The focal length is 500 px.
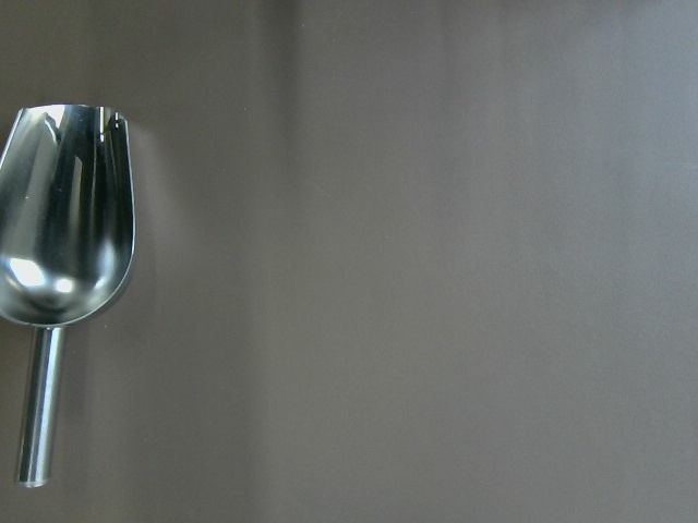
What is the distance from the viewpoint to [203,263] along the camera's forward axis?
34.6cm

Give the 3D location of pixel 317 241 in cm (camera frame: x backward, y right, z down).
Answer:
(-34.8, -2.2, -1.3)

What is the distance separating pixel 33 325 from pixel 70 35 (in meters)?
0.193

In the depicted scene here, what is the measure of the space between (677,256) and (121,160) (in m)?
0.387

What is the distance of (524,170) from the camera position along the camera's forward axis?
0.351m

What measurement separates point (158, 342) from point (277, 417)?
0.097 m

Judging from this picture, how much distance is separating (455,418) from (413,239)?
131 mm

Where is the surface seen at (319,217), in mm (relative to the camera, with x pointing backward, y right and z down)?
(-347, -22, -29)

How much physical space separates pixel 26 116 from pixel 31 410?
0.185 m

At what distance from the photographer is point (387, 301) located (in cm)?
35.1

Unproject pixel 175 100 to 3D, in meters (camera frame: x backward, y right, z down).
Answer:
(-0.341, -0.118, -0.108)

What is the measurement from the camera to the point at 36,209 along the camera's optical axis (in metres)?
0.319

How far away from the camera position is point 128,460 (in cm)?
35.0

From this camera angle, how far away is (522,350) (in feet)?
1.168

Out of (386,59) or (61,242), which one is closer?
(61,242)

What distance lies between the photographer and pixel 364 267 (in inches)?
13.78

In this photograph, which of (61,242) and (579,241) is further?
(579,241)

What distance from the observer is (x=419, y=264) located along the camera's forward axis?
0.351 m

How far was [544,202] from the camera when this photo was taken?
0.352 m

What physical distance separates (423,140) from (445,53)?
6.0cm
